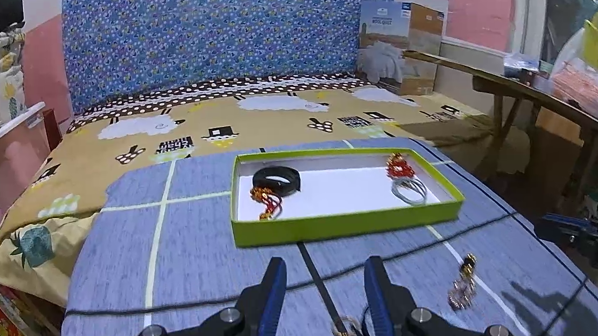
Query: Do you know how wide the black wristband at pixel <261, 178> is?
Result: I'd put it at 61 millimetres.
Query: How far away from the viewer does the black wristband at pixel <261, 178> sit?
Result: 335 millimetres, roughly.
